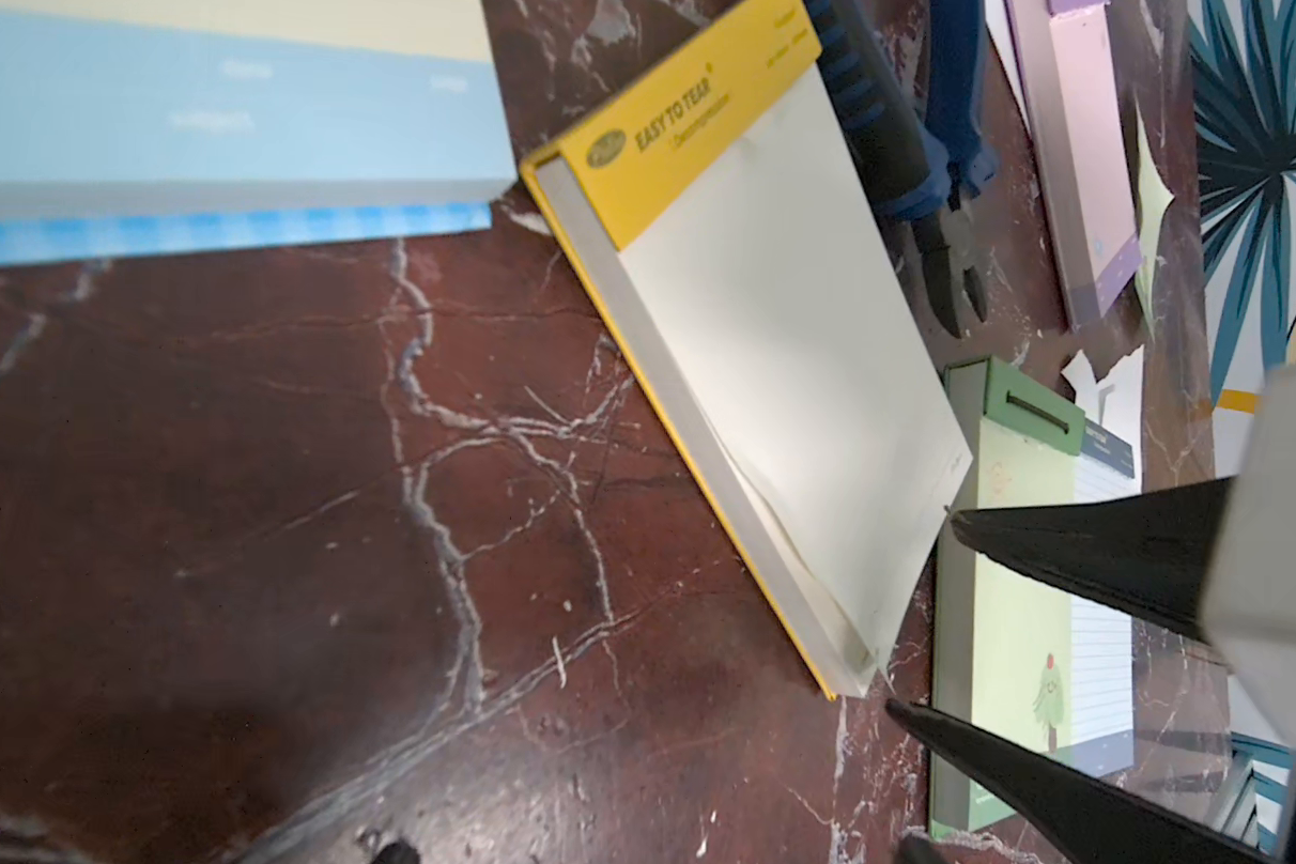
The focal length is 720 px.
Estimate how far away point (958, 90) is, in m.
0.240
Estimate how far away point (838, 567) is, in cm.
18.2
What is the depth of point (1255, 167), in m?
0.605
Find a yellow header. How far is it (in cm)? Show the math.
Position in the image: (645, 145)
Edge pixels: (652, 70), (717, 157)
Apparent size = √((717 - 652)² + (157 - 70)²) = 109 px
Physical size ≈ 2.1 cm
Depth = focal length · physical size / apparent size = 720 · 2.1 / 109 = 13.9 cm
